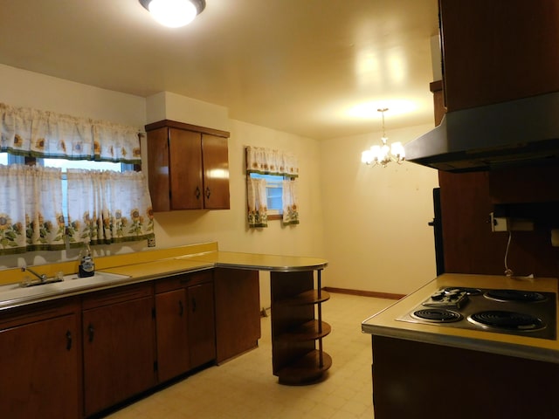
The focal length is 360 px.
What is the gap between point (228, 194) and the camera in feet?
12.6

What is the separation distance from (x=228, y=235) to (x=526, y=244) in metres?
2.97

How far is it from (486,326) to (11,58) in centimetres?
321

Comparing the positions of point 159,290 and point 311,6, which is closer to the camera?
point 311,6

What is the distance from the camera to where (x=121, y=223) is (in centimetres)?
311

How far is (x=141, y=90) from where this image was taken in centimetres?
325

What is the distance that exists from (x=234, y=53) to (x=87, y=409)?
257 centimetres

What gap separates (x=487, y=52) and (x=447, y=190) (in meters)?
1.17

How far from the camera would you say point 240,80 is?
3102mm

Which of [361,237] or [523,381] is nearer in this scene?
[523,381]

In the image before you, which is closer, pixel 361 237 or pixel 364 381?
pixel 364 381

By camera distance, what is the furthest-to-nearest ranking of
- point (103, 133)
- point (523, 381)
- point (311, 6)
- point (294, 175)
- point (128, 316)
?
1. point (294, 175)
2. point (103, 133)
3. point (128, 316)
4. point (311, 6)
5. point (523, 381)

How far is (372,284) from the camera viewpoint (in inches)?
216

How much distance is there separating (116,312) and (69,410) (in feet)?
2.02

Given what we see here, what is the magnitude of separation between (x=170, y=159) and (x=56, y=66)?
1.08m

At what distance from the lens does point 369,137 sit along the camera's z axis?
5.46m

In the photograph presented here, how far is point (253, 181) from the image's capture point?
15.0ft

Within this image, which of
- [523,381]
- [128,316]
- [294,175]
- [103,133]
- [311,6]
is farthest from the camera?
[294,175]

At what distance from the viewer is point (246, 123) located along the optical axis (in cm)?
461

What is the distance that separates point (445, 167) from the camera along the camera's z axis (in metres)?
1.87

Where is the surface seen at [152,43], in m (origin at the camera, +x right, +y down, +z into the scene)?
(-0.83, -1.08, 2.36)

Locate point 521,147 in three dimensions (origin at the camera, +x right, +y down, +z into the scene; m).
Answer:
(0.90, -0.23, 1.35)

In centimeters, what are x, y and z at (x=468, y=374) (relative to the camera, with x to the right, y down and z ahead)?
(66, 58, 127)
